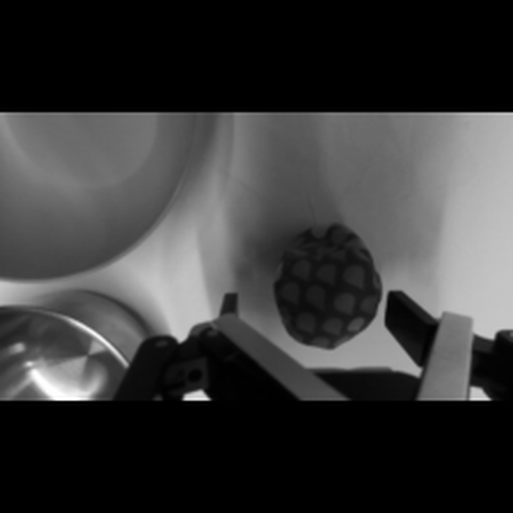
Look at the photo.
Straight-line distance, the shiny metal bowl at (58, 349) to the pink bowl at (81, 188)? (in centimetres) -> 12.4 cm.
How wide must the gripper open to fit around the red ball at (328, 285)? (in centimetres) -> 5.0 cm.
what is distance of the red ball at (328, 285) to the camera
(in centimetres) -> 13.2 cm.
